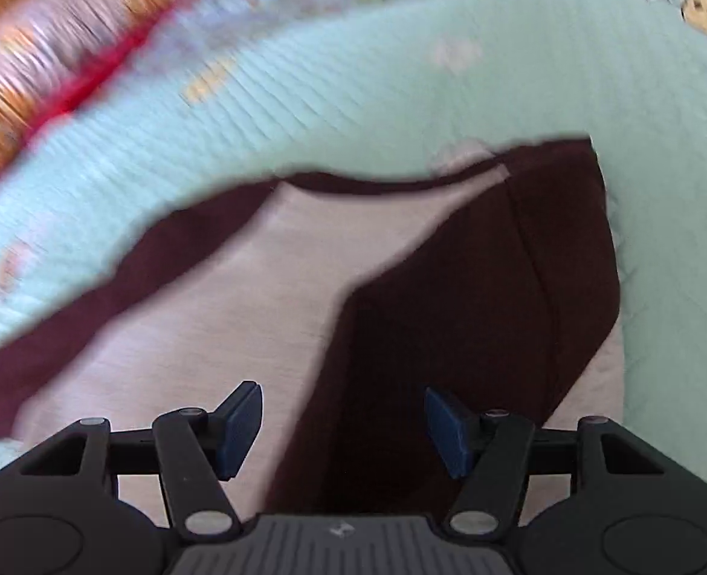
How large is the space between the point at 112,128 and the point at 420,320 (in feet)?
2.09

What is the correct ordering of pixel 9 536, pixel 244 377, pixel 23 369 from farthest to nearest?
pixel 23 369, pixel 244 377, pixel 9 536

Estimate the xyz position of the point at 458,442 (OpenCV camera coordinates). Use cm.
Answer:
(2.4, 3.5, 9.6)

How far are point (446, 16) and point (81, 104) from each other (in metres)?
0.84

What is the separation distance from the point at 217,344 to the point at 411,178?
5.73 inches

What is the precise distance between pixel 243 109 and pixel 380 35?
0.521ft

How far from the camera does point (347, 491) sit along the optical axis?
135 millimetres

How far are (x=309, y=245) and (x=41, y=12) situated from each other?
3.387ft

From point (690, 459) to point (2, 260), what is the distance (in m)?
0.76

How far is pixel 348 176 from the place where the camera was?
0.891 feet

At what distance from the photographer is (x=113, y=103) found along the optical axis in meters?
0.70

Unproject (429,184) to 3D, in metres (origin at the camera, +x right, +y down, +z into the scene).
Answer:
(0.043, -0.057, 0.244)

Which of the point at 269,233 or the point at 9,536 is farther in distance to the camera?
the point at 269,233

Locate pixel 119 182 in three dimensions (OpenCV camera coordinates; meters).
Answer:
(-0.267, -0.120, 0.456)

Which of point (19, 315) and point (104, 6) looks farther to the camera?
point (104, 6)

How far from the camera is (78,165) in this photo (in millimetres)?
570

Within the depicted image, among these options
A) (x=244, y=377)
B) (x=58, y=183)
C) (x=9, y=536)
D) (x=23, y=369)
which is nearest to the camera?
(x=9, y=536)

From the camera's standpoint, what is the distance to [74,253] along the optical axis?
410 mm

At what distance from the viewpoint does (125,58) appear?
0.91 metres

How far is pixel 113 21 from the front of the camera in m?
0.86

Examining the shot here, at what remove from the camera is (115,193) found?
443 millimetres

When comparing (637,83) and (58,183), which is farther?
(58,183)

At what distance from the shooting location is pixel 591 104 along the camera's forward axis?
244mm
